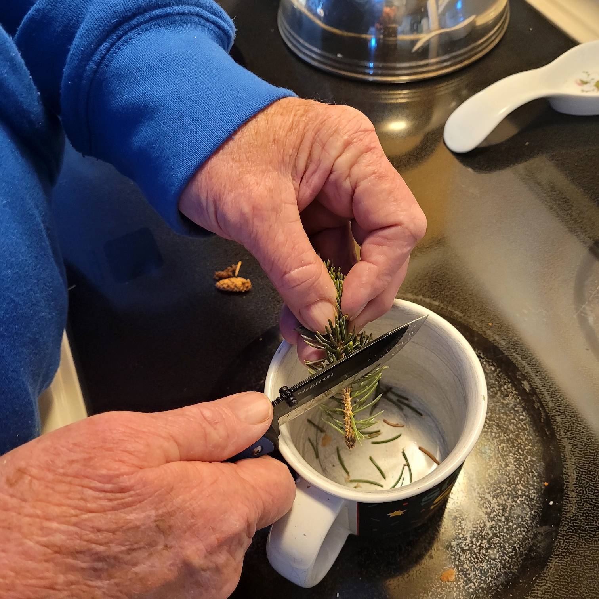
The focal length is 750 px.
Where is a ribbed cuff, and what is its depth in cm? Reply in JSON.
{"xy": [165, 105], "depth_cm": 30.0}
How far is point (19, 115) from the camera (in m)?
0.31
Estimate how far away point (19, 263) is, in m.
0.29
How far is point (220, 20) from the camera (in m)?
0.34
